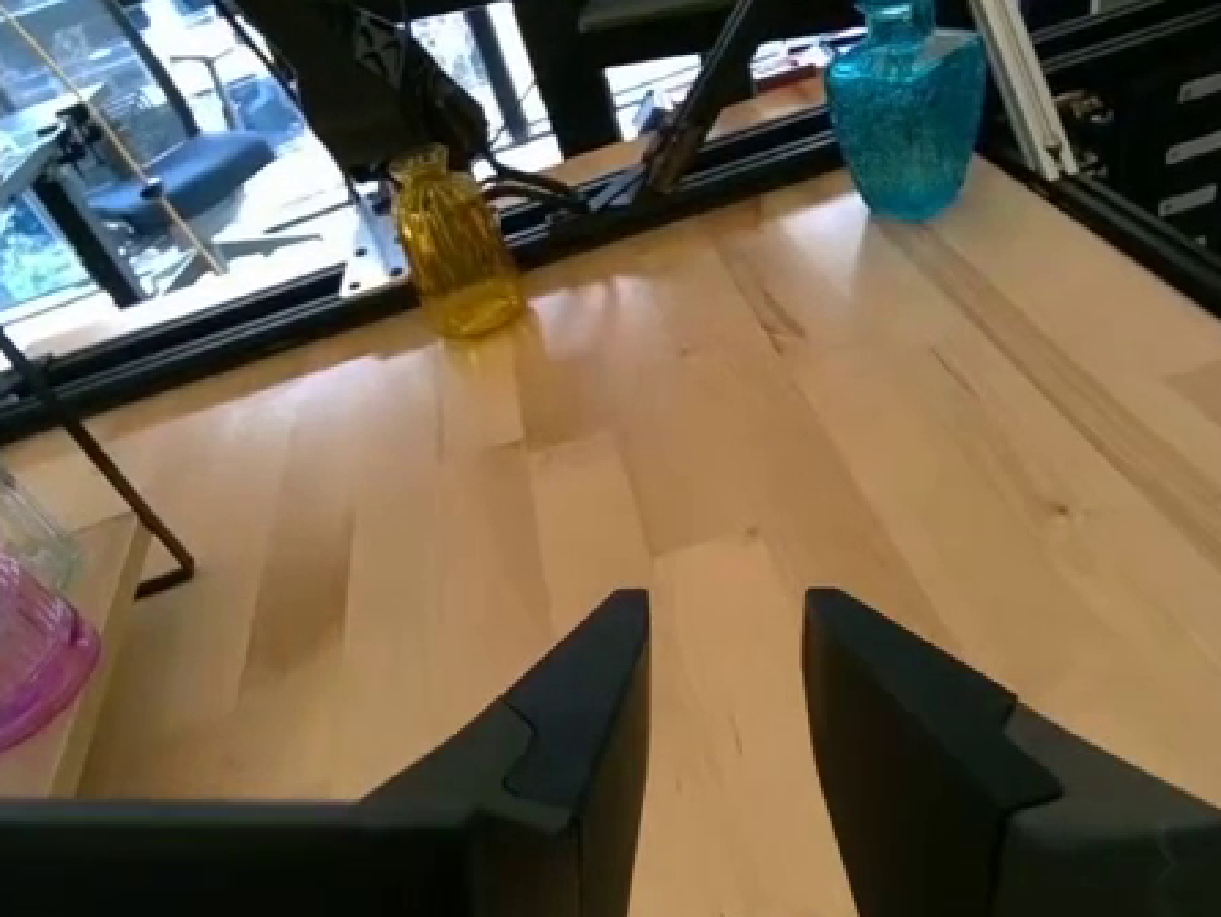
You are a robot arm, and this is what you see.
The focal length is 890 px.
> What does the yellow vase @ (x=447, y=223) measure across? Use a full sentence.
Measured across, the yellow vase @ (x=447, y=223) comes to 0.057 m.
> Distance from the blue vase @ (x=910, y=78) to the yellow vase @ (x=447, y=223)? Use a full sentence.
In the real scene, the yellow vase @ (x=447, y=223) and the blue vase @ (x=910, y=78) are separated by 0.269 m, point to point.
> What does the yellow vase @ (x=447, y=223) measure lengthwise? Use a full sentence.
Lengthwise, the yellow vase @ (x=447, y=223) comes in at around 0.112 m.
> How far is the yellow vase @ (x=447, y=223) from where the picture was taken? Use a full sentence.
The distance from the camera to the yellow vase @ (x=447, y=223) comes out to 0.516 m.
> How far away from the viewer does the blue vase @ (x=910, y=78) sit? Use a full sentence.
The distance between the lens and the blue vase @ (x=910, y=78) is 0.473 m.
